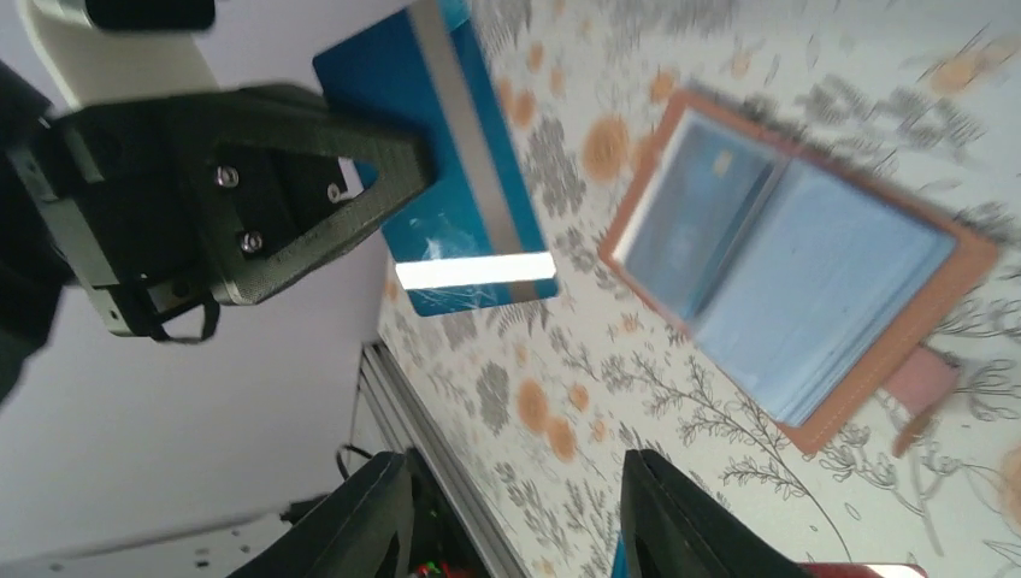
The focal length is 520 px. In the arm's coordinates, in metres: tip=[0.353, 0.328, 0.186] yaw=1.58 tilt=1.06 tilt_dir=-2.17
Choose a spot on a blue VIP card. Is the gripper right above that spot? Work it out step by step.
Blue VIP card: pixel (406, 72)
Where the gripper would land: (919, 402)
Offset right in the image ≈ -0.044 m
Offset up in the image ≈ 0.095 m
Image right, in the arm's axes = (cos(yaw), sin(yaw)) = (cos(1.58), sin(1.58)) = (-0.009, 1.000)
Image up, in the arm's axes = (-sin(yaw), cos(yaw)) = (-1.000, -0.009)
Move = offset right * image right + offset up * image up = -0.044 * (-0.009, 1.000) + 0.095 * (-1.000, -0.009) = (-0.095, -0.045) m
Target = tip + move = (0.353, 0.328) + (-0.095, -0.045) = (0.258, 0.283) m
Distance to move = sqrt((-0.095)^2 + (-0.045)^2) = 0.105 m
Lined up (within 0.02 m)? 0.105 >= 0.02, so no
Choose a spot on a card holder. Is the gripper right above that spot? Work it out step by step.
Card holder: pixel (802, 265)
Where the gripper would land: (919, 402)
Offset right in the image ≈ -0.033 m
Offset up in the image ≈ 0.053 m
Image right, in the arm's axes = (cos(yaw), sin(yaw)) = (cos(1.58), sin(1.58)) = (-0.009, 1.000)
Image up, in the arm's axes = (-sin(yaw), cos(yaw)) = (-1.000, -0.009)
Move = offset right * image right + offset up * image up = -0.033 * (-0.009, 1.000) + 0.053 * (-1.000, -0.009) = (-0.053, -0.033) m
Target = tip + move = (0.353, 0.328) + (-0.053, -0.033) = (0.300, 0.295) m
Distance to move = sqrt((-0.053)^2 + (-0.033)^2) = 0.062 m
Lined up (within 0.02 m)? 0.062 >= 0.02, so no
